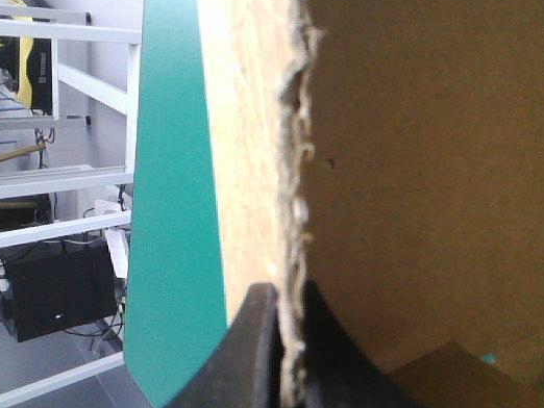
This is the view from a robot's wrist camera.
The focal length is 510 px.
Which one is more distant from the lens: point 18,307 or point 316,354?
point 18,307

Give the 3D distance separating point 136,263 and point 147,312. Give it in m. Leave out the unit.
0.063

How far into the scene is point 319,299, counting from the camera, in m? Leave out the unit.
0.105

How far off is point 147,312 from whoever took this picture, in m? Leave out the unit.
0.662

Quick one: depth of point 371,390, in m? Leave out the unit.
0.074

Please estimate how far point 319,299 lies from point 323,306. Give it in m. Leave out the unit.
0.003

Order point 323,306 and point 136,263 by distance to the camera: which is closest?
point 323,306

